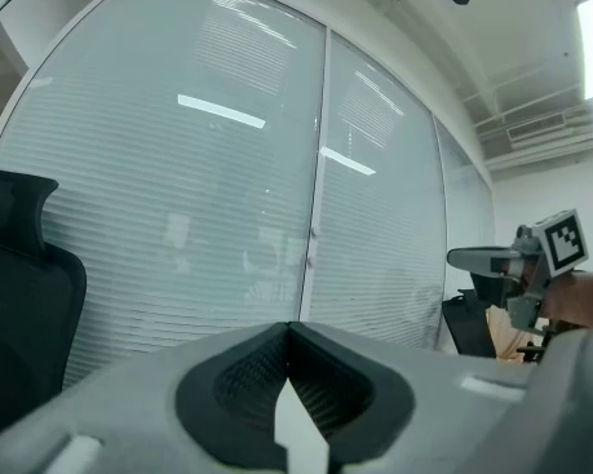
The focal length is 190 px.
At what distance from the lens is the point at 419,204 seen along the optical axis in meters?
0.974

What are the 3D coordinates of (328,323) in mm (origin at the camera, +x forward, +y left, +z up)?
(641, -112, -300)

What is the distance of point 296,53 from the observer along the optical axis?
2.124ft

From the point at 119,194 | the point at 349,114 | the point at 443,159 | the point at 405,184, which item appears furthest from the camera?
the point at 443,159

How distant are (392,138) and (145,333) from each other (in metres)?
1.271

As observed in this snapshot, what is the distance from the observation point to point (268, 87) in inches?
22.75

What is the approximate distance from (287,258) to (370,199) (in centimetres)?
43.8

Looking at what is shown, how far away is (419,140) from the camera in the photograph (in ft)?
3.475

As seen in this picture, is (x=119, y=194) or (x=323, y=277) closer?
(x=119, y=194)

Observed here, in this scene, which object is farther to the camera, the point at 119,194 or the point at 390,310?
the point at 390,310

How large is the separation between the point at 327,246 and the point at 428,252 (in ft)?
2.417

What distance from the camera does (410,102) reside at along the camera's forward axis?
3.539ft

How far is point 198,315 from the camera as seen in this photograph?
0.458 metres

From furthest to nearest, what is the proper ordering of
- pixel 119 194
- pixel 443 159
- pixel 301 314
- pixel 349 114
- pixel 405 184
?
pixel 443 159
pixel 405 184
pixel 349 114
pixel 301 314
pixel 119 194

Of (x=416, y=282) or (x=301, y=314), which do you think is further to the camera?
(x=416, y=282)

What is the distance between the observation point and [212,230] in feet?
1.604

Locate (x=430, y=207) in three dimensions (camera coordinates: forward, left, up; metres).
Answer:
(1.047, -0.815, 0.176)

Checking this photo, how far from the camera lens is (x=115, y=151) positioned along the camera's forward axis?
14.34 inches

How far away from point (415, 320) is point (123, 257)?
4.118 ft

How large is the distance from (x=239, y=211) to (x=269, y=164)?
17.5 cm

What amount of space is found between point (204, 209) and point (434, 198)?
4.209 ft

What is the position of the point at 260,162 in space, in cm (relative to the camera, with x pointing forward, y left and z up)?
(55.9, 10.9, 22.7)

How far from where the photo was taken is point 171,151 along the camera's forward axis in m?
0.437
